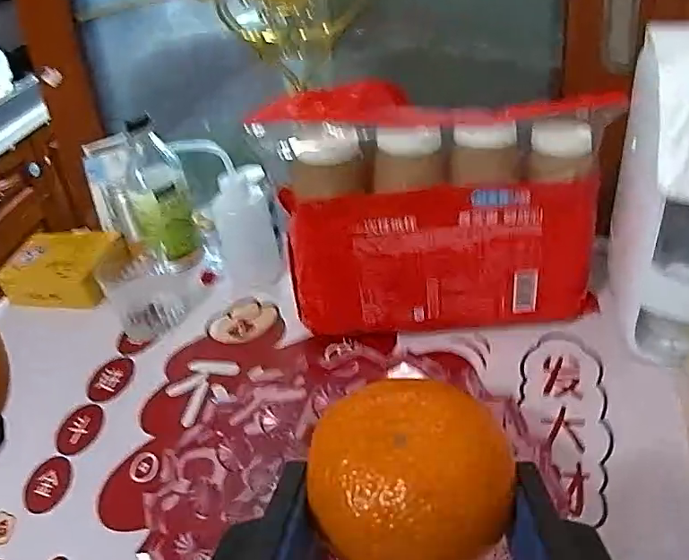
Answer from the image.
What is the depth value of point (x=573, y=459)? Maybe 38.9 centimeters.
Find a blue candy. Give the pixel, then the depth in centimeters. This image doesn't seem to have a blue candy in it.
